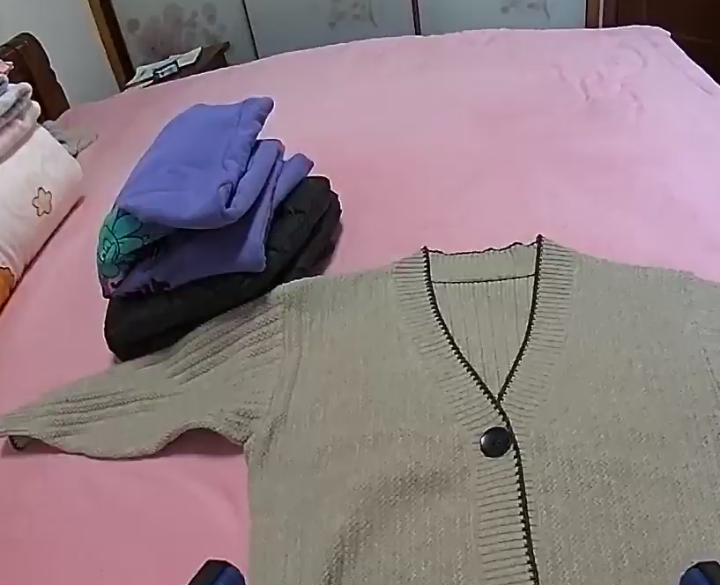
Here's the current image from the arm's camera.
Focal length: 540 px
Prompt: How far is pixel column 211, row 77 from where the picture was taken?
Response: about 62.6 inches

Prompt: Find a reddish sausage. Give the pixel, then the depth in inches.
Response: This image doesn't seem to have a reddish sausage in it.

